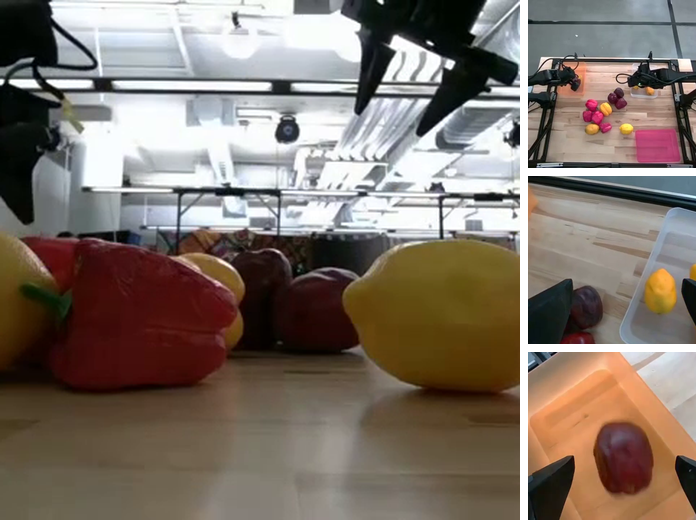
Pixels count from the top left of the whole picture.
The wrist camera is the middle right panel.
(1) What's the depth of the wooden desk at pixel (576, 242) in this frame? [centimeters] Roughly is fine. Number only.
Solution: 40
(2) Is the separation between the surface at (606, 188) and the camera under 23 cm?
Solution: no
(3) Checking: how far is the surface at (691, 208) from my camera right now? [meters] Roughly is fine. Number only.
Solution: 0.37
